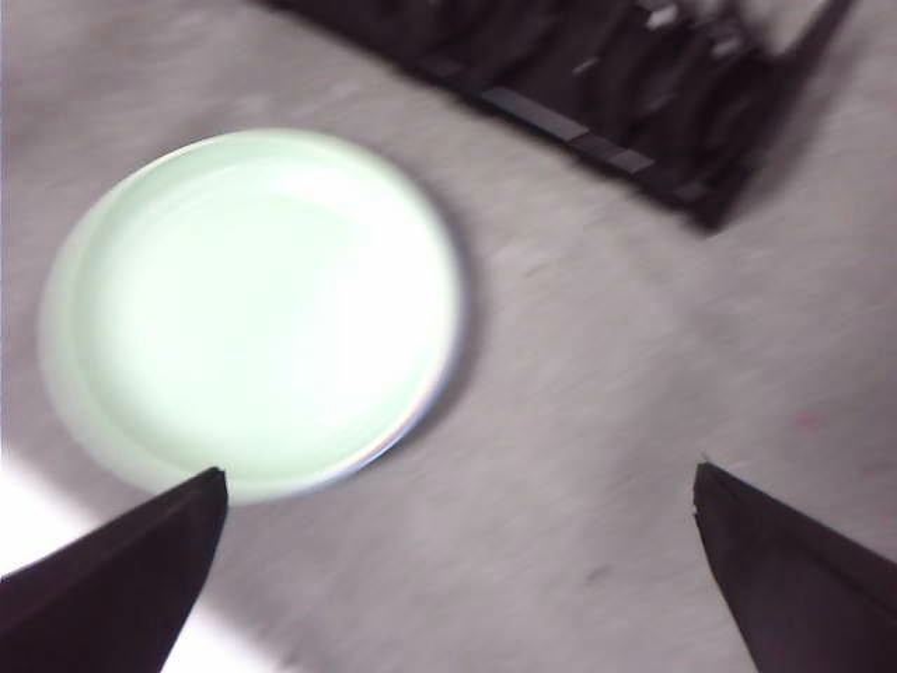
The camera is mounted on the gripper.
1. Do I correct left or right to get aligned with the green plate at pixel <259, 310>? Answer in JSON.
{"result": "left"}
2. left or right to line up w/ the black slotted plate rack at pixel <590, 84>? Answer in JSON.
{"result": "right"}
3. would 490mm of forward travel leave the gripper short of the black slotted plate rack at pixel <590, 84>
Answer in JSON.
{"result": false}
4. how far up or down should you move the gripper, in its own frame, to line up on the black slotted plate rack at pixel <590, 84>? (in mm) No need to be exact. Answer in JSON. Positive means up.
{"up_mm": 74}
